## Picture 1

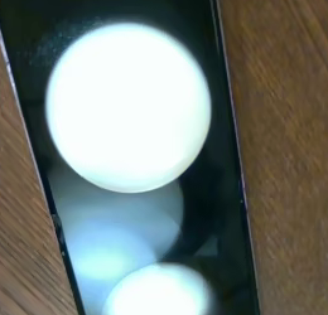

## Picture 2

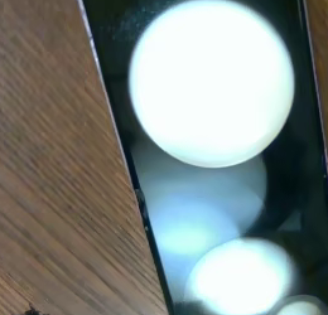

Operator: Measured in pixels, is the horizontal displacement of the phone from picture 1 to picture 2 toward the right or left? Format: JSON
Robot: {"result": "right"}
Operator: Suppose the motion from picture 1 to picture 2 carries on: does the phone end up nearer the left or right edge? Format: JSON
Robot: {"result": "right"}
